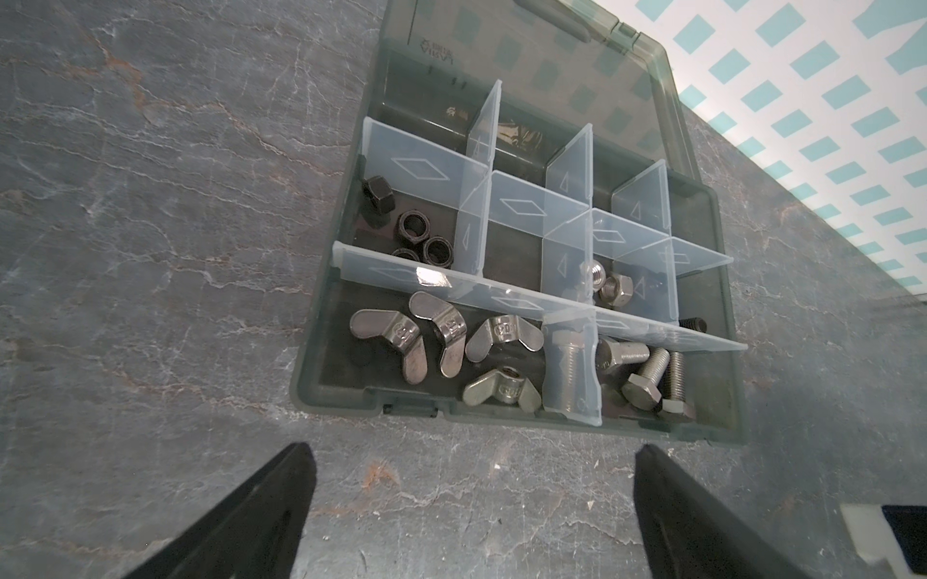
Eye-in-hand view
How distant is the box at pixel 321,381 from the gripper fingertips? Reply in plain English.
The box at pixel 321,381 lies roughly 11.8 centimetres from the fingertips.

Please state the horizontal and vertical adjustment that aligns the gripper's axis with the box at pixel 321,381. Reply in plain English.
The sideways and vertical offset from the gripper's axis to the box at pixel 321,381 is 8.0 centimetres left and 4.0 centimetres down.

